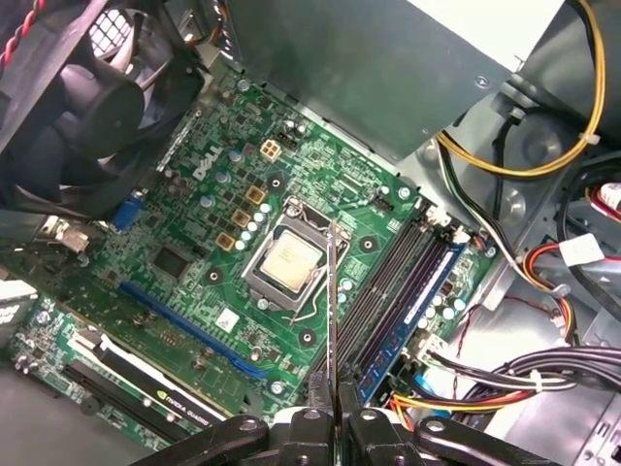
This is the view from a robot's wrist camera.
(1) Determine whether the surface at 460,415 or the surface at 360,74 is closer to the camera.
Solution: Measured from the camera, the closer of the surface at 460,415 and the surface at 360,74 is the surface at 360,74.
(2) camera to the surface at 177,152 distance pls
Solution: The z-distance from the camera to the surface at 177,152 is 26.0 cm.
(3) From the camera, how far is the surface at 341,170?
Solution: The distance between the lens and the surface at 341,170 is 26.4 cm.
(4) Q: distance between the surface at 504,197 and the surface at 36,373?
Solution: From the surface at 504,197 to the surface at 36,373 it is 34.5 cm.
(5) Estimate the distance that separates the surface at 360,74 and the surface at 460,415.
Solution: Going straight from the surface at 360,74 to the surface at 460,415 covers 19.3 cm.
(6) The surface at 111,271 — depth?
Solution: In this image, the depth of the surface at 111,271 is roughly 25.5 cm.
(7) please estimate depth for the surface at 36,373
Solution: Seen from the camera, the surface at 36,373 lies at a depth of 25.2 cm.
